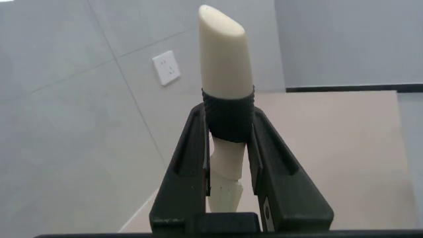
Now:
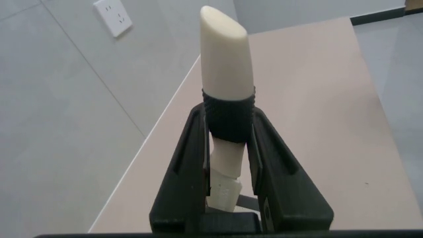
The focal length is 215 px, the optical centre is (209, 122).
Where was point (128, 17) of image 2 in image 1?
[178, 70]
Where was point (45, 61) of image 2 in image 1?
[105, 99]
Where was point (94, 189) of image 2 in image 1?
[113, 211]
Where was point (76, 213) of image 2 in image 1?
[93, 230]
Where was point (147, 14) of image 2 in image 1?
[194, 68]
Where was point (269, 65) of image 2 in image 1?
[298, 127]
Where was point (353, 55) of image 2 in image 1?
[387, 134]
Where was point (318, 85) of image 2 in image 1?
[343, 160]
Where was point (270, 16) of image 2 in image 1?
[317, 74]
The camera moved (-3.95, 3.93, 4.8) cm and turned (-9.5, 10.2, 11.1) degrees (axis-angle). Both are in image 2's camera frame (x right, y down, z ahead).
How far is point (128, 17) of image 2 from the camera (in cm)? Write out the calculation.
Same point in image 1: (178, 70)
Lens distortion: small
Corrected for the turn = (178, 70) rotated by (9.5, -10.2, -11.1) degrees = (120, 39)
Shift in y = 39 − 17 = 22 px
Pixels from centre = 39 − 122 = -83 px
Depth = (focal length × move down − pixels from centre × move ahead) / shift = (215 × 3.93 − (-83) × 4.8) / 22 = (844.95 − (-398.4)) / 22 = 1243.35 / 22 = 56.5 cm
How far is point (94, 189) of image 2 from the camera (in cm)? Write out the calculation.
Same point in image 1: (113, 211)
Lens distortion: small
Corrected for the turn = (113, 211) rotated by (9.5, -10.2, -11.1) degrees = (88, 198)
Shift in y = 198 − 189 = 9 px, too small to triangulate
Depth by eye ≈ 47.8 cm
